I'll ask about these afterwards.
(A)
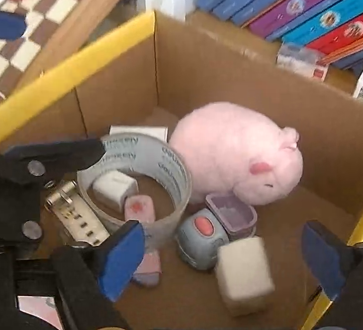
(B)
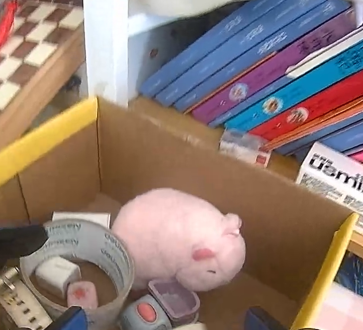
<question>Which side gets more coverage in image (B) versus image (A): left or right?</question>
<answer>Right</answer>
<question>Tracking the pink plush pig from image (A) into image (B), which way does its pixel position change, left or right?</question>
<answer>Left</answer>
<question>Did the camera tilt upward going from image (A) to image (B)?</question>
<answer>Yes</answer>
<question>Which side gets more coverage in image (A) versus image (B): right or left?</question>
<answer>Left</answer>
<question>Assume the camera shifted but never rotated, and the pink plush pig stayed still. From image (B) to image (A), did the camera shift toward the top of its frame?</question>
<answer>No</answer>
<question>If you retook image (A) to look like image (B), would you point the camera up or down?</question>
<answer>Up</answer>
